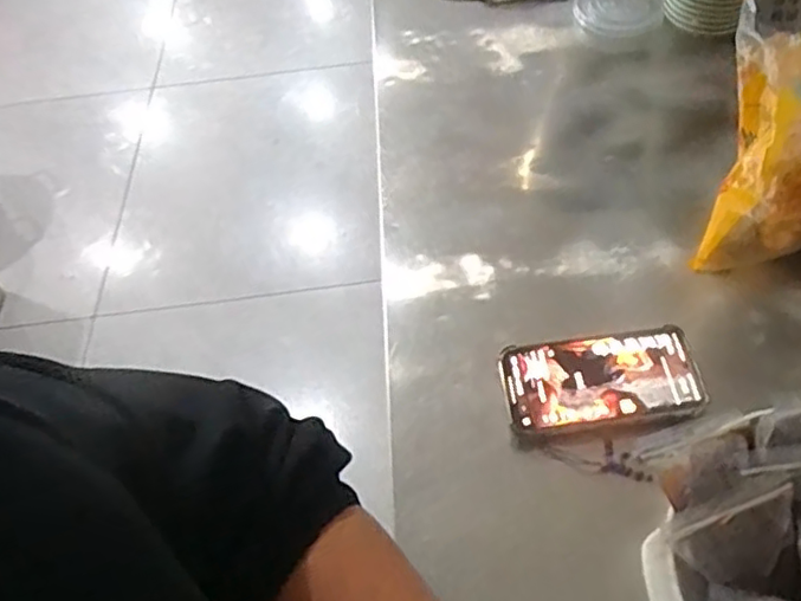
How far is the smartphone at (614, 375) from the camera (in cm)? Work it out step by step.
Edge pixels: (504, 397), (698, 371)
Real size across the view ≈ 16.2 cm
Size in the image = √((698 - 504)² + (397 - 371)²) = 196 px
Focal length ≈ 700 px
Distance = focal length × real size / size in the image = 700 × 16.2 / 196 = 57.9 cm
